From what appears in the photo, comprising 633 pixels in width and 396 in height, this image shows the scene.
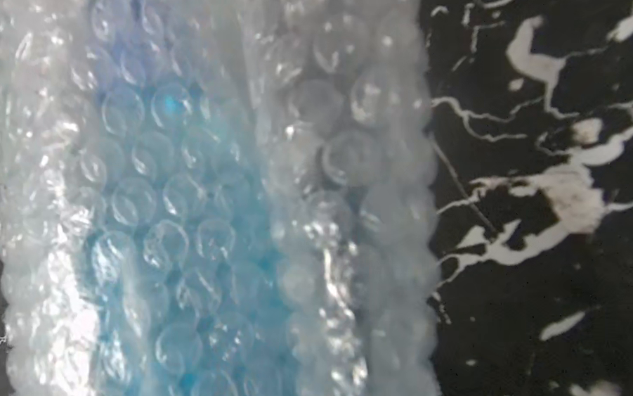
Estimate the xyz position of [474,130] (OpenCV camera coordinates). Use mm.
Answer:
(38, -16, 139)

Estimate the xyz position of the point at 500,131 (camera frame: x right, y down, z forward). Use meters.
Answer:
(0.044, -0.015, 0.138)

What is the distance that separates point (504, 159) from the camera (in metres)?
0.138

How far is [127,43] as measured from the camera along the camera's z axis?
0.095 m

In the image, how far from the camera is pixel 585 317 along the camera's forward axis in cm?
13.1

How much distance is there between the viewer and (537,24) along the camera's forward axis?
0.456 ft

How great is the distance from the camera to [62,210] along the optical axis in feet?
0.288

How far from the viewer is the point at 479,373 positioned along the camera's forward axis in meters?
0.134

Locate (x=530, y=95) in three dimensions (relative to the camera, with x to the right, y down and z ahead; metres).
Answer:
(0.050, -0.023, 0.138)

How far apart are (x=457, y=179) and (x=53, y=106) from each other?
0.103 metres

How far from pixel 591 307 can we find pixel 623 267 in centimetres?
1.1

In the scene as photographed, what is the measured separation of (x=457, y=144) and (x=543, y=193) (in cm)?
2.2

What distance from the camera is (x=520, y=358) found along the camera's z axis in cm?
13.3

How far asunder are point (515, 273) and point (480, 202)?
0.018 metres

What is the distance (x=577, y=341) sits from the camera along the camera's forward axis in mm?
131

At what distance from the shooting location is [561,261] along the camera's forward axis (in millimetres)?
133
